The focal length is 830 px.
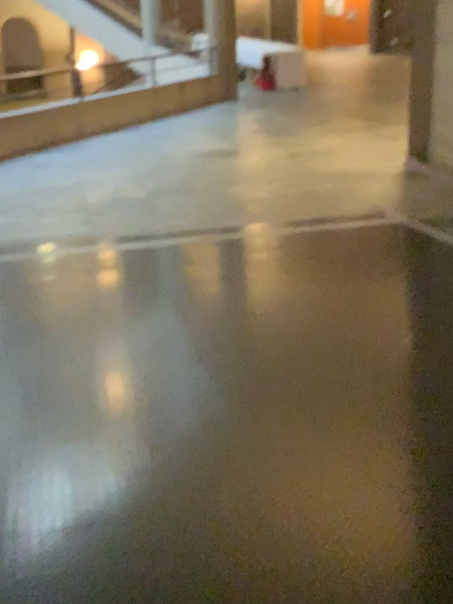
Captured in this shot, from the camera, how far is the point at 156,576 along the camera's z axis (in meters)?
2.33

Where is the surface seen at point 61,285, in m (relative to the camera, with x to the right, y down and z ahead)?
(-0.98, -0.10, 4.88)

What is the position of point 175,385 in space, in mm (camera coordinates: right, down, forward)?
(-217, 356, 3571)

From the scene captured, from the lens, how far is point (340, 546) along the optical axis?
2417mm

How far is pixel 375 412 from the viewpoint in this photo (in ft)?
10.6

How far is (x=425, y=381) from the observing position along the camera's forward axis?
3449 millimetres

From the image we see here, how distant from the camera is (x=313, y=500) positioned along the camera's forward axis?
266 cm

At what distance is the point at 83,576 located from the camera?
2340mm

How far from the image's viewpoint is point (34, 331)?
4262mm

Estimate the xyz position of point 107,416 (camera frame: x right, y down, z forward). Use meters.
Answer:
(-0.48, 0.45, 3.32)

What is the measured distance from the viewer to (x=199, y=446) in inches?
120

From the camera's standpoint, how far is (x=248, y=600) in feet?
7.28

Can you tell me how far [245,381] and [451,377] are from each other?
34.0 inches
